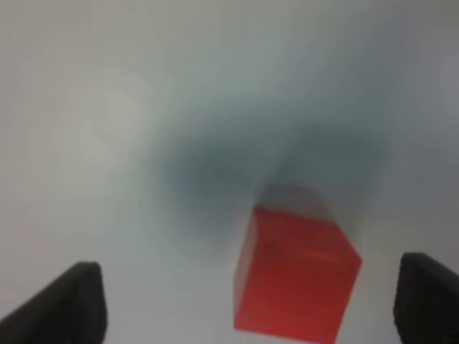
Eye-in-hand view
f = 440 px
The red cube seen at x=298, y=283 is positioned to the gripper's right.
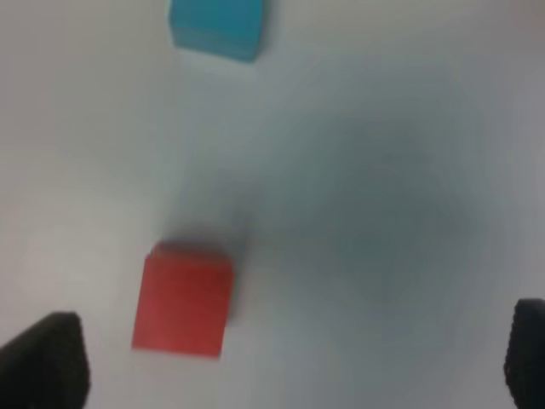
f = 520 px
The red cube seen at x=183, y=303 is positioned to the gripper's left.
